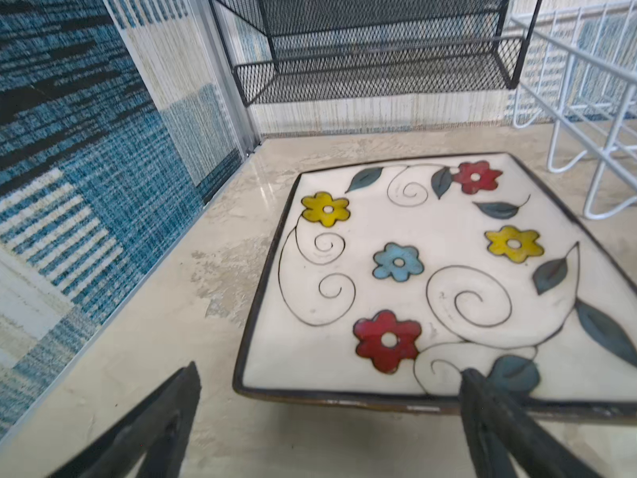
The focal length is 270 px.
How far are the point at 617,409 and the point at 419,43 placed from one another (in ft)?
1.323

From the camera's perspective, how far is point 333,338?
0.503 ft

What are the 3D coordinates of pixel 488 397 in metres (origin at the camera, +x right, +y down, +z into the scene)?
(0.053, 0.046, 0.083)

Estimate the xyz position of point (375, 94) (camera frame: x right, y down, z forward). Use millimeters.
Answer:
(68, -160, 308)

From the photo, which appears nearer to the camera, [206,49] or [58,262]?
[58,262]

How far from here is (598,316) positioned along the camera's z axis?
13.3 centimetres

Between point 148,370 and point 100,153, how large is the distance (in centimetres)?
23.1

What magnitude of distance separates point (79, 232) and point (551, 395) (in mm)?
393

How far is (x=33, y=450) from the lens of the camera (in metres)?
0.180

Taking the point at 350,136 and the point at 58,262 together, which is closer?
the point at 58,262

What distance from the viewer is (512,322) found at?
14.4 centimetres

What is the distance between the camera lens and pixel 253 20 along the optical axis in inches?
15.67

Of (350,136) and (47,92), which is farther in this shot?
(350,136)

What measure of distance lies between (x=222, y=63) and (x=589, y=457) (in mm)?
566

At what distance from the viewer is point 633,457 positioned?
4.90 inches

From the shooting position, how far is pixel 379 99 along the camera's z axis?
1.375ft

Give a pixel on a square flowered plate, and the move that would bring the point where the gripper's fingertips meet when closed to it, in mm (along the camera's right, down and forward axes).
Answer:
(436, 269), offset (77, -29, 83)

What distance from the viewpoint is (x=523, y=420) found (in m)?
0.071
